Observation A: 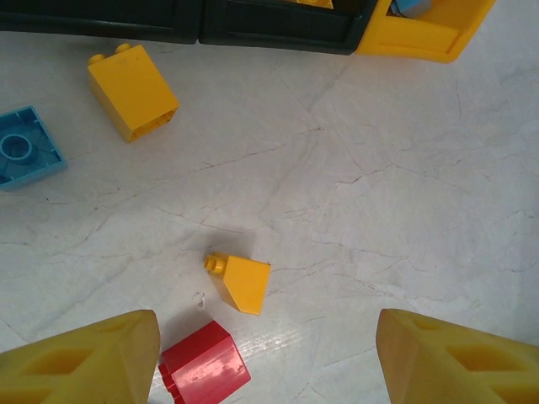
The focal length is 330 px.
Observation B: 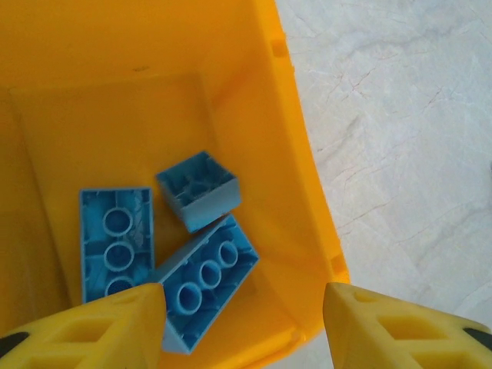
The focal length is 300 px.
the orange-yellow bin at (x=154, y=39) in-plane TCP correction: left 4.0 cm / up 7.2 cm
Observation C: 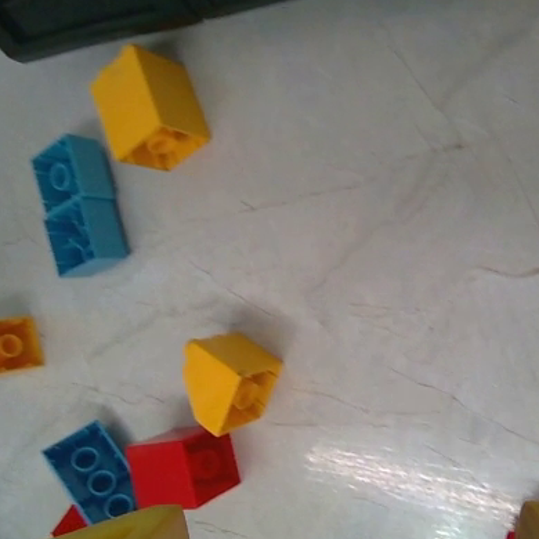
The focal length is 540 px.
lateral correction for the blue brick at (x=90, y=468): left
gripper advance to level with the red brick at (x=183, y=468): 12.1 cm
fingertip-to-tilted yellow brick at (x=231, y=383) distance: 13.8 cm
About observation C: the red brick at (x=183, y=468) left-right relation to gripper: left
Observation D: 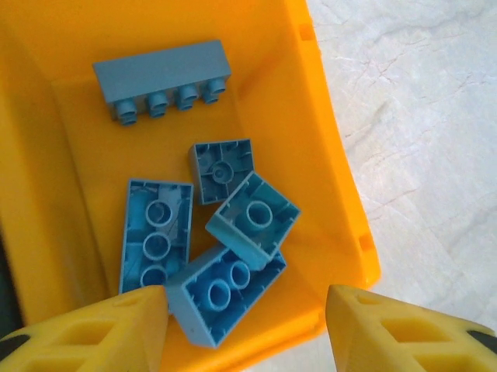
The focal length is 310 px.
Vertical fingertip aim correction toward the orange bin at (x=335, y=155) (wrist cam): up
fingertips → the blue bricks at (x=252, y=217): 5.9 cm
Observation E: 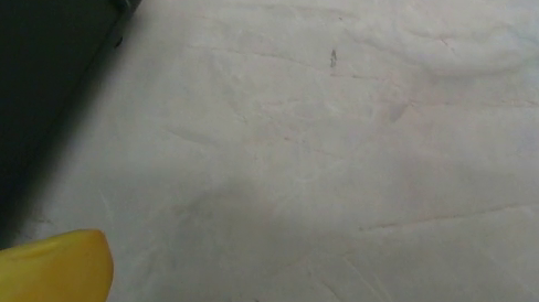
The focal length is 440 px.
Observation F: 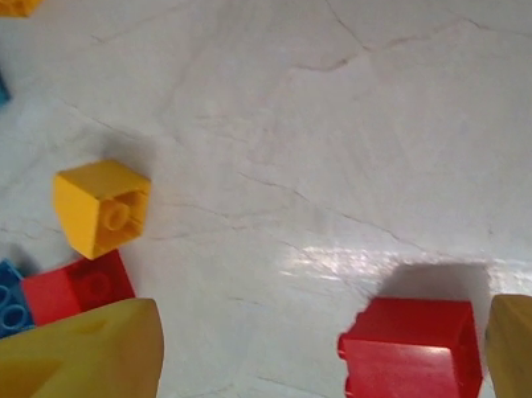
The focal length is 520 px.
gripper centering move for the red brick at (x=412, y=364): right 3.0 cm / down 6.8 cm
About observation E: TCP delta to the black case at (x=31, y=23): left 10.7 cm / up 2.6 cm / forward 8.4 cm
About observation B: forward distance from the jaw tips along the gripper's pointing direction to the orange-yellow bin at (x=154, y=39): 8.4 cm
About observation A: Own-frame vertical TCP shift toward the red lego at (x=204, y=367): down
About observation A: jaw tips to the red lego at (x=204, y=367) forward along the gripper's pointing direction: 5.7 cm
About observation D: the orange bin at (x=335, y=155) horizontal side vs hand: right
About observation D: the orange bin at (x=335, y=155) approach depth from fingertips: 4.9 cm
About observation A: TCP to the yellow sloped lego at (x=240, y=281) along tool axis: 8.8 cm
